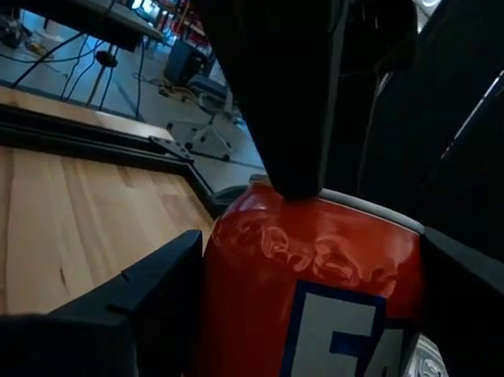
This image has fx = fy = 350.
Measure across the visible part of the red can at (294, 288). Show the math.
Physical span ≈ 5.3 cm
Opposite edges: (204, 276), (420, 305)
Apparent span = √((420 − 204)² + (305 − 276)²) = 218 px
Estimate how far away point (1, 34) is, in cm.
299.3
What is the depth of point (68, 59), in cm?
325.0
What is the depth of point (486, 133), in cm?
114.7
